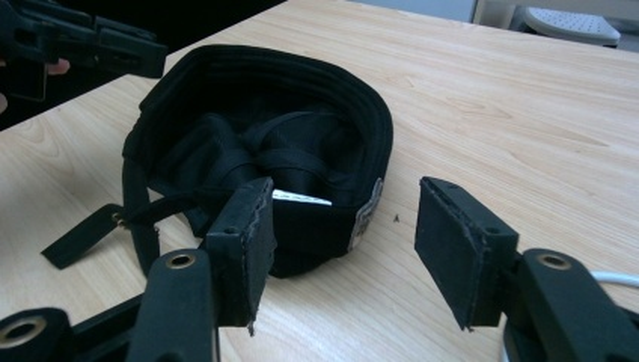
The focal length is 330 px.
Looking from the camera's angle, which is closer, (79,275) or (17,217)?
(79,275)

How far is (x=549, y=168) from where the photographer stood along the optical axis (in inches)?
9.75

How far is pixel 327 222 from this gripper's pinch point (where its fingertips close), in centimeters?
5.4

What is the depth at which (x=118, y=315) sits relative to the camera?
0.202 ft

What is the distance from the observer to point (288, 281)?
0.200m

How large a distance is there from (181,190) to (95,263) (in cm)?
7.2

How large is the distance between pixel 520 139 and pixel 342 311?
8.26 inches

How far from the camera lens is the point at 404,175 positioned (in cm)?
25.5

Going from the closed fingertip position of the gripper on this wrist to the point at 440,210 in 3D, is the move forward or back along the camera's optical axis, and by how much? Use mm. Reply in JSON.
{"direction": "back", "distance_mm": 25}

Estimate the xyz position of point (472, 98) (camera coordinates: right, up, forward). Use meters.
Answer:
(0.150, 0.080, 0.320)

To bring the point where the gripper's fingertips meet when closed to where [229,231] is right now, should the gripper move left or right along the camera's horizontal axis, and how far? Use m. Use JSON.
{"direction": "left", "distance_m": 0.029}

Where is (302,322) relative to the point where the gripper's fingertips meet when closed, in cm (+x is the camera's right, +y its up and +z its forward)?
(-1.8, -7.2, 6.9)

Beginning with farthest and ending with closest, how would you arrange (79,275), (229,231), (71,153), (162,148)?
(71,153) > (162,148) > (79,275) > (229,231)

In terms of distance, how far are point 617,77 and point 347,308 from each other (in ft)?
1.187

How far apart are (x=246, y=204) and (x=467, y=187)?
0.661ft

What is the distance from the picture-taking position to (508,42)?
1.299ft

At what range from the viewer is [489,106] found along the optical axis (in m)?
0.310

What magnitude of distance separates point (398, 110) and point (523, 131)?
108 mm

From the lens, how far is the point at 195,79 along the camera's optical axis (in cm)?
26.9

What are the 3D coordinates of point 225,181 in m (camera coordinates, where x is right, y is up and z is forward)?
(-0.061, -0.001, 0.212)

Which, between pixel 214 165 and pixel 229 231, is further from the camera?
pixel 214 165

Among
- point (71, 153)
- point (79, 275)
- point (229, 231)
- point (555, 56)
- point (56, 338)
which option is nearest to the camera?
point (56, 338)

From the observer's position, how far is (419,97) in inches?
12.92

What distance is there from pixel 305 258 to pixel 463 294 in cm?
12.2

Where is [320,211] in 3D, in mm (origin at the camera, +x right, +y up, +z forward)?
(1, -15, 161)

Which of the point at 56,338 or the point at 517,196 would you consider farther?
the point at 517,196

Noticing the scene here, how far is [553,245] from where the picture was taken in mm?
203
